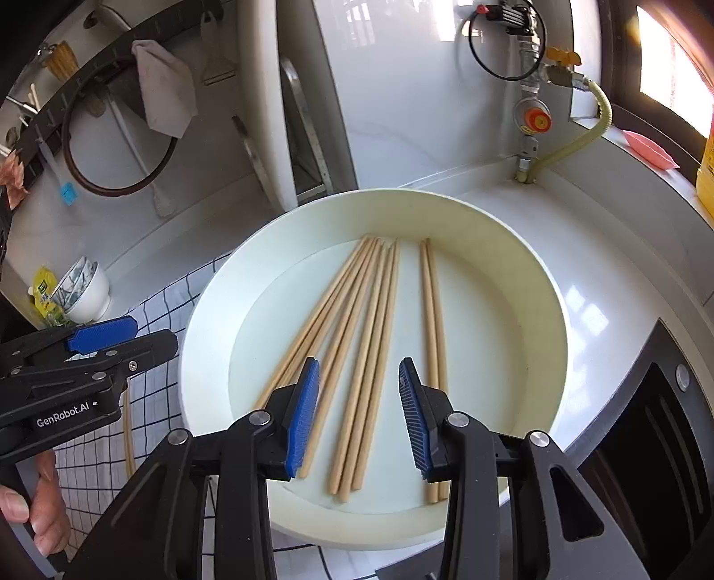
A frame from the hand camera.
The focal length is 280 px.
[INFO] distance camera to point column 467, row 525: 4 cm
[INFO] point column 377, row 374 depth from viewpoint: 20 cm
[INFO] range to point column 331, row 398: 20 cm
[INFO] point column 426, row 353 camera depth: 21 cm
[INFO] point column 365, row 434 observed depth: 18 cm
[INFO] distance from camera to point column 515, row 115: 26 cm
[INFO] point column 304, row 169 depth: 43 cm
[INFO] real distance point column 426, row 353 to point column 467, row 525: 17 cm
